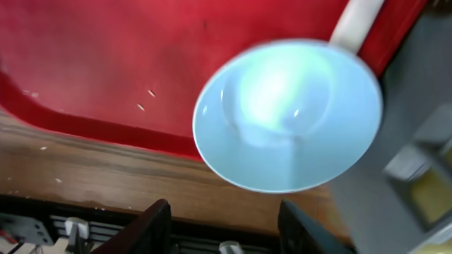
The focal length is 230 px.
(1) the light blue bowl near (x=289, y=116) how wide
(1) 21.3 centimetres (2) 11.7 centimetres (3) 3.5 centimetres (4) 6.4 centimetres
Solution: (2) 11.7 centimetres
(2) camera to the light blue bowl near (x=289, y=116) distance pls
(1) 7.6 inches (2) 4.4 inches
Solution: (1) 7.6 inches
